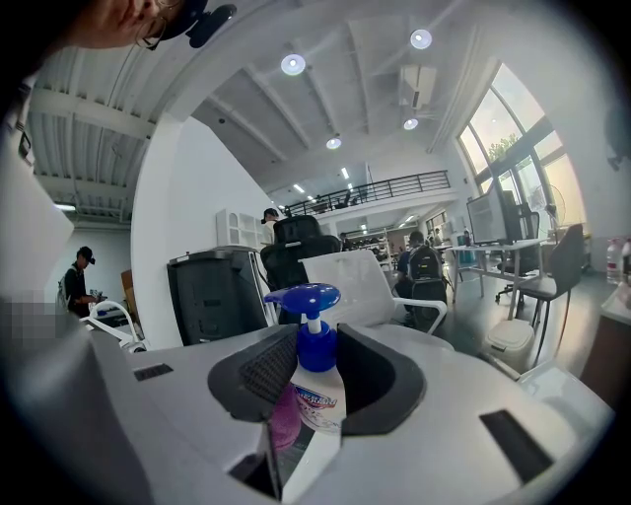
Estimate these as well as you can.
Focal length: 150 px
[request] Which would the camera see as farther away: the point at (345,258) or the point at (374,164)?
[reply] point at (374,164)
[request] What's the distance to the point at (352,193) from the camera position? In feet, please. No need to be exact.
[reply] 18
[request] Give me the range from the camera to the point at (211,215). In feet, please. No need to be exact.
[reply] 7
[request] What depth does the camera see the point at (364,242) at? In feet, please. No need to be exact.
[reply] 19
[request] Distance of the point at (198,153) from the lens? In feet, please. No need to be exact.
[reply] 6
[request] What's the spatial distance between the point at (198,153) and the point at (211,215)? In feet, please. No need to be exact.
[reply] 4
[request] I want to know how far the point at (429,198) is from the camera. In feet, please. No need to be exact.
[reply] 15
[request] What is the true 3D distance from the point at (352,193) to the point at (429,198)? In feet, please. No need to be exact.
[reply] 10
